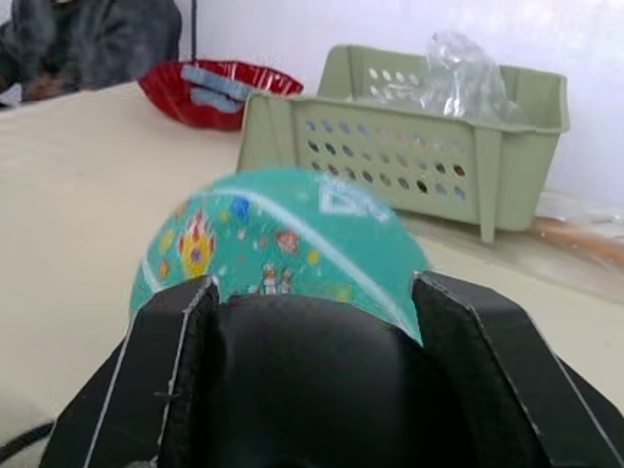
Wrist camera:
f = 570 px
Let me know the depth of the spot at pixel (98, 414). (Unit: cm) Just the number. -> 5.9
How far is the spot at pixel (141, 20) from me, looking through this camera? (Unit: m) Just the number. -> 1.055
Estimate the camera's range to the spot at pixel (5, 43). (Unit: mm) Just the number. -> 1226
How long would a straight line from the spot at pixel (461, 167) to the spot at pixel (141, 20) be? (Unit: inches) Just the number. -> 30.4
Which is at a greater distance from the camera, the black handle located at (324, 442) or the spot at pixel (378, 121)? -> spot at pixel (378, 121)
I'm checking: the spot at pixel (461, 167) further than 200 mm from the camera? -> yes
